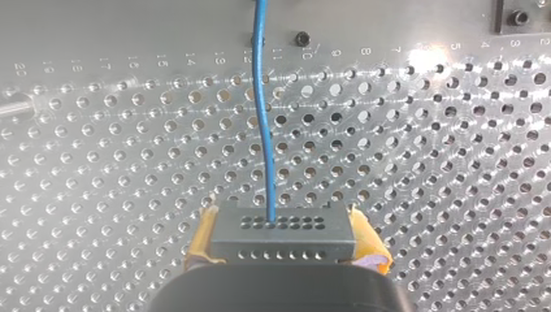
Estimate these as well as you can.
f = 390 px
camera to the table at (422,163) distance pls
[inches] 11.4 inches
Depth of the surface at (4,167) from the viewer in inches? 11.6 inches
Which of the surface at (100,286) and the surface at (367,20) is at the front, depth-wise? the surface at (367,20)
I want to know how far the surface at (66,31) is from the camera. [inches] 10.5 inches
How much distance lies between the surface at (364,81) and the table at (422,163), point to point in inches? 3.0 inches
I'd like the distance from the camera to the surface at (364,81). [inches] 10.7 inches
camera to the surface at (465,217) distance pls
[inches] 11.9 inches
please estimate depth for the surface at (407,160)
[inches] 11.4 inches
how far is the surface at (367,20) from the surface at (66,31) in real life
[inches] 8.0 inches
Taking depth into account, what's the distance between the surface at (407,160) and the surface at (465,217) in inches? 2.6 inches
